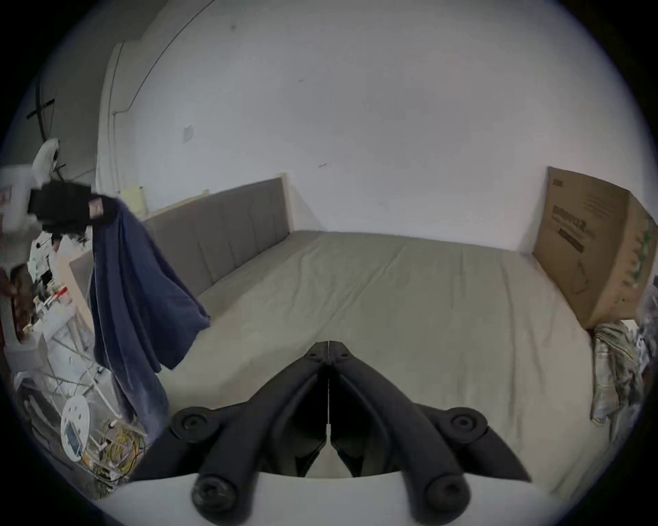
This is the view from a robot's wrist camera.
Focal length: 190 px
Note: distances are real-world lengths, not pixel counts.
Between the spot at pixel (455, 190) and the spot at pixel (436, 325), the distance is 70.1 centimetres.
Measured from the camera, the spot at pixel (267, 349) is 43.5 centimetres away.
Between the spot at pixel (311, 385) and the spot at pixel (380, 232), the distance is 105.1 centimetres.
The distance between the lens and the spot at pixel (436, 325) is 44.3 centimetres.
